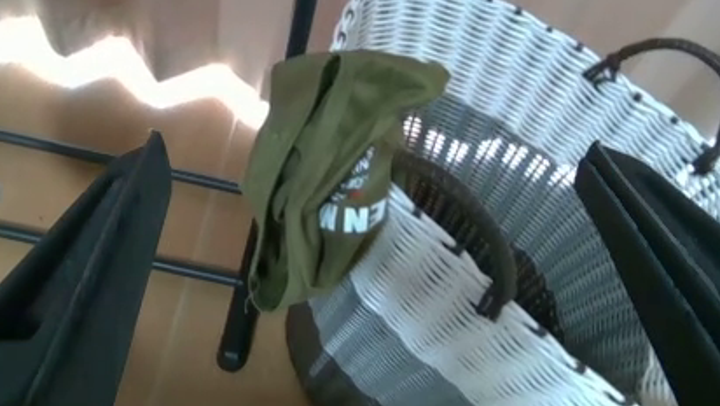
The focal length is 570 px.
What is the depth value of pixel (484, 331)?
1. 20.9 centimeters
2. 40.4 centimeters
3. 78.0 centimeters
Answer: 2.
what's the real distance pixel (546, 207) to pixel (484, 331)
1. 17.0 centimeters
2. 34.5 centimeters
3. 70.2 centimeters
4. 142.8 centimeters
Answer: 2.
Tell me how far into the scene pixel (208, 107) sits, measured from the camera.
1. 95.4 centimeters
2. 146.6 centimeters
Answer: 1.
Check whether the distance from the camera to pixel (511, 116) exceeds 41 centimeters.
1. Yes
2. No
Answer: 1.
